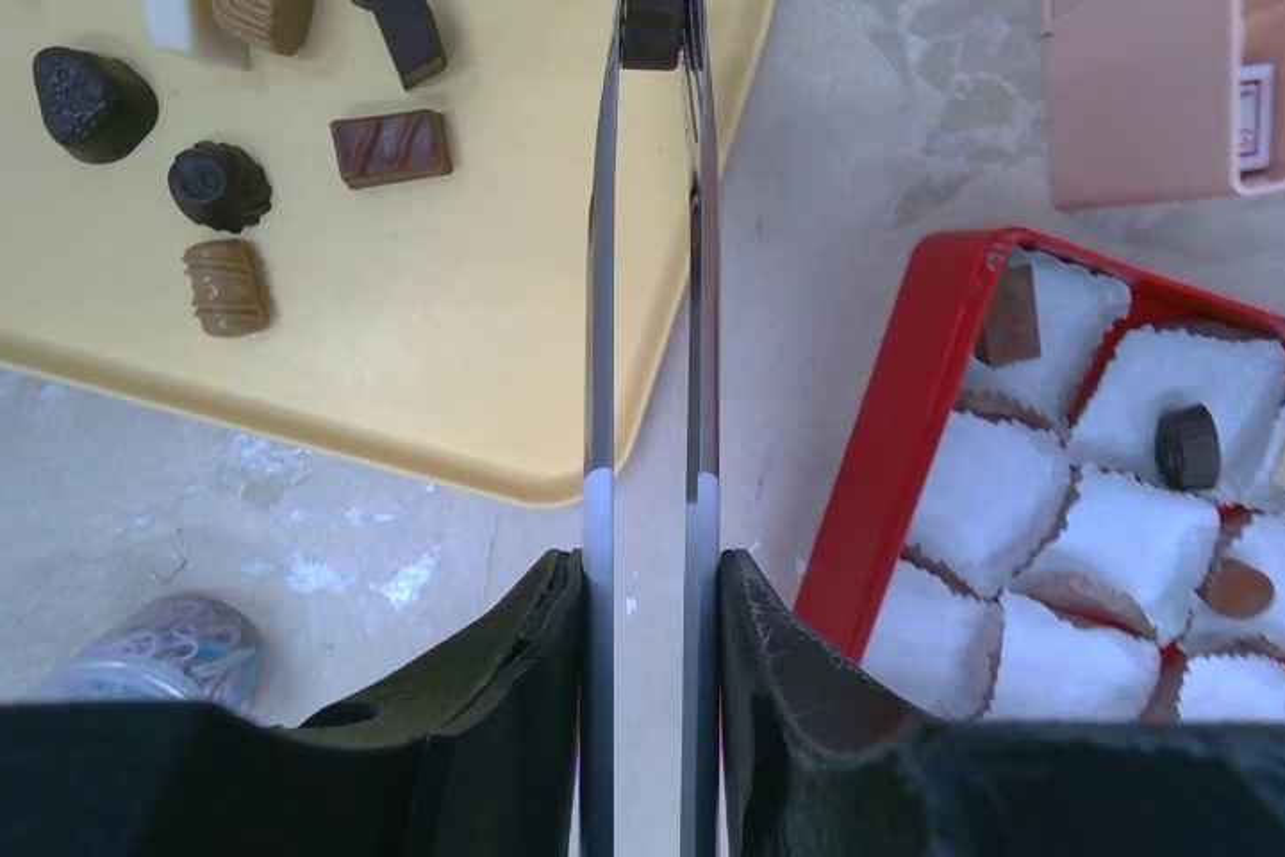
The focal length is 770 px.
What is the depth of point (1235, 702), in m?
0.350
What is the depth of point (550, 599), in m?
0.111
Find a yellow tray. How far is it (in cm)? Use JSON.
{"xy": [413, 370], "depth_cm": 27.8}
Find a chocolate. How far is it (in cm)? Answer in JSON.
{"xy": [97, 99], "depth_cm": 23.2}
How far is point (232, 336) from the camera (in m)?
0.258
